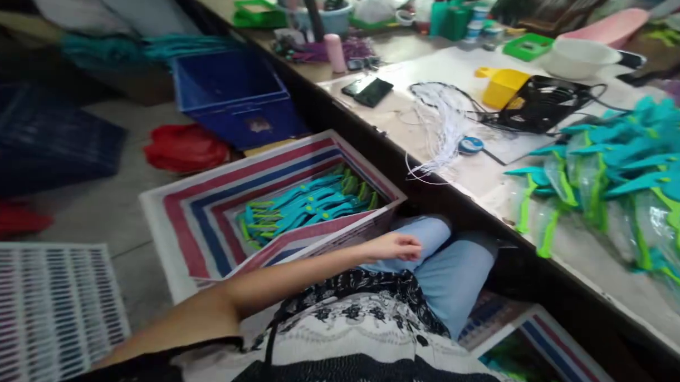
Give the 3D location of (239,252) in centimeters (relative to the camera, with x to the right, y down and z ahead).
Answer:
(-46.9, 40.7, 107.1)

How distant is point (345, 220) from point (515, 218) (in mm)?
574

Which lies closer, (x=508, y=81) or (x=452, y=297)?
(x=452, y=297)

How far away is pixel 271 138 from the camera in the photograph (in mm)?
1067

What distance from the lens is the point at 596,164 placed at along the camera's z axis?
0.226m

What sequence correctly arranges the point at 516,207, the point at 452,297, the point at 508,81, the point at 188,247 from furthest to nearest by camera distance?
the point at 188,247 > the point at 508,81 > the point at 452,297 > the point at 516,207

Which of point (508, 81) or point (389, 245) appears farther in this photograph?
point (508, 81)

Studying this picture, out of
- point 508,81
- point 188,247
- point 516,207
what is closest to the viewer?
point 516,207

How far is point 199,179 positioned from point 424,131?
0.911 meters

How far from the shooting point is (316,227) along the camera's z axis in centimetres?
80.8

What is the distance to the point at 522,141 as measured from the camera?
1.240ft

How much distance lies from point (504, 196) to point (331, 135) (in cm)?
80.7

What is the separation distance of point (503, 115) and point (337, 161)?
2.839 feet

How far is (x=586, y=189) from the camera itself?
0.749 feet

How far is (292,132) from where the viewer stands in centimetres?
104.3

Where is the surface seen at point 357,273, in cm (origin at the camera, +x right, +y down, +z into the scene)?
(4.2, 24.2, 40.1)

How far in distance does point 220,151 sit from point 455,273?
1189mm

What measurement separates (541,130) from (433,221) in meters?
0.464

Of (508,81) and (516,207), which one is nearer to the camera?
(516,207)

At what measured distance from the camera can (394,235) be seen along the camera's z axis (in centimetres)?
33.3

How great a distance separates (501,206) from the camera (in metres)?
0.320

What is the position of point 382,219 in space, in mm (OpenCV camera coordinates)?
(240, 211, 964)

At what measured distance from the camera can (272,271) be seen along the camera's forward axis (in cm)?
30.5
